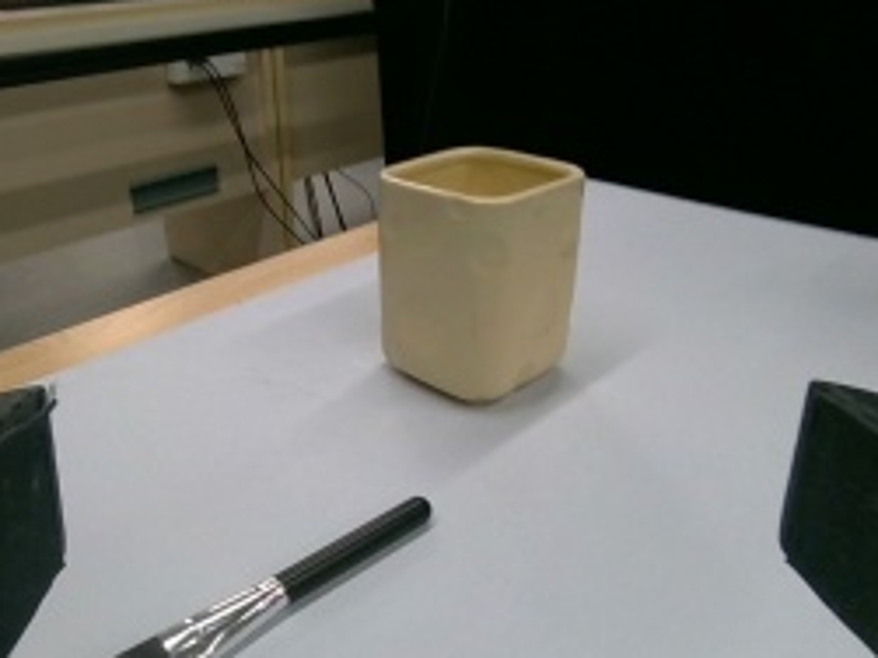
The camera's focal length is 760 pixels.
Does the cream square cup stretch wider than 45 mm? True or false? true
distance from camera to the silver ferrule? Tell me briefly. The depth is 263 mm.
